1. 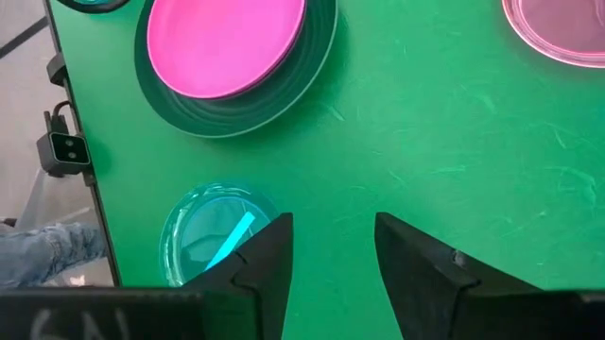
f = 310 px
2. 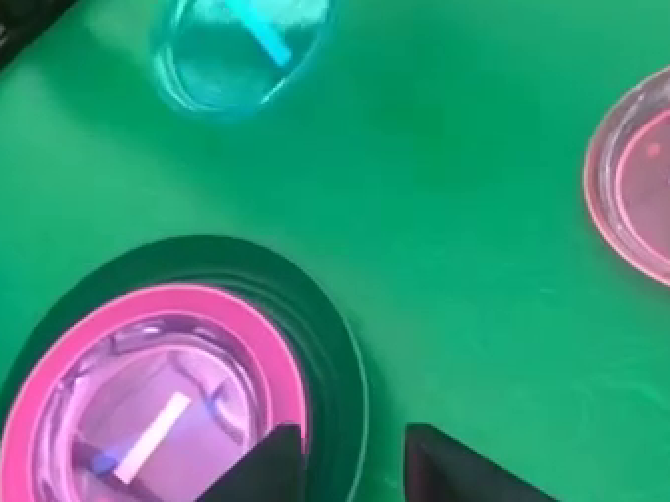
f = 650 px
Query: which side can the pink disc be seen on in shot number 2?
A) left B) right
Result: A) left
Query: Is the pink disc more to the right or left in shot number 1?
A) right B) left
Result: A) right
